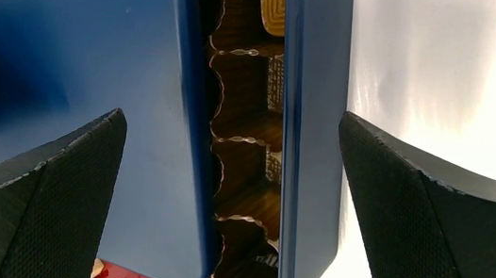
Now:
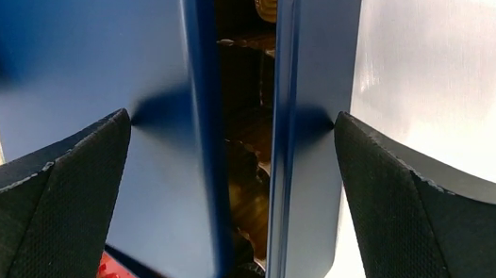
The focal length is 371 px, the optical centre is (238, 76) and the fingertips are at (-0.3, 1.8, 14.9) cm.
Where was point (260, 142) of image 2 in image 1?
[271, 138]
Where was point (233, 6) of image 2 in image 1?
[243, 21]
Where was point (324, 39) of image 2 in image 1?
[322, 46]
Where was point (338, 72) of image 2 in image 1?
[336, 75]
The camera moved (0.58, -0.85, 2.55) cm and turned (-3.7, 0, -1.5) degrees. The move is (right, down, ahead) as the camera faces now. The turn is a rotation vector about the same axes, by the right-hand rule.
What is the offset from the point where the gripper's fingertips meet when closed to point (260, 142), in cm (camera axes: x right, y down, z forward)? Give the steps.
Same point in image 1: (271, 138)
Lens distortion: small
Without the rotation = (271, 138) rotated by (3.7, 0, 1.5) degrees = (269, 114)
Parallax in y = 114 - 142 = -28 px
Pixels from centre = 114 - 76 = 38 px
Depth = (focal length × move down - pixels from centre × move ahead) / parallax = (371 × (-0.85) - 38 × 2.55) / (-28) = (-315.35 - 96.9) / (-28) = -412.25 / (-28) = 14.7 cm
Right of the camera = (x - centre x) × depth / focal length = (260 - 238) × 14.7 / 371 = 0.9 cm
Down from the camera = (y - centre y) × depth / focal length = (142 - 76) × 14.7 / 371 = 2.6 cm
From the fingertips = (right, down, depth) - fingertips = (0.9, 2.6, 14.7) - (-0.3, 1.8, 14.9) = (1.2, 0.8, -0.2) cm
Between the fingers? yes
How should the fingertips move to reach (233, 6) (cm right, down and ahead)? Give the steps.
Same point in image 1: (243, 21)
Lens distortion: small
Without the rotation = (243, 21) rotated by (3.7, 0, 1.5) degrees = (245, -4)
Parallax in x = 245 - 233 = 12 px
Pixels from centre = 245 - 238 = 7 px
Depth = (focal length × move right - pixels from centre × move ahead) / parallax = (371 × 0.58 - 7 × 2.55) / 12 = (215.18 - 17.85) / 12 = 197.33 / 12 = 16.4 cm
Right of the camera = (x - centre x) × depth / focal length = (233 - 238) × 16.4 / 371 = -0.2 cm
Down from the camera = (y - centre y) × depth / focal length = (6 - 76) × 16.4 / 371 = -3.1 cm
From the fingertips = (right, down, depth) - fingertips = (-0.2, -3.1, 16.4) - (-0.3, 1.8, 14.9) = (0.1, -4.9, 1.5) cm
Between the fingers? no
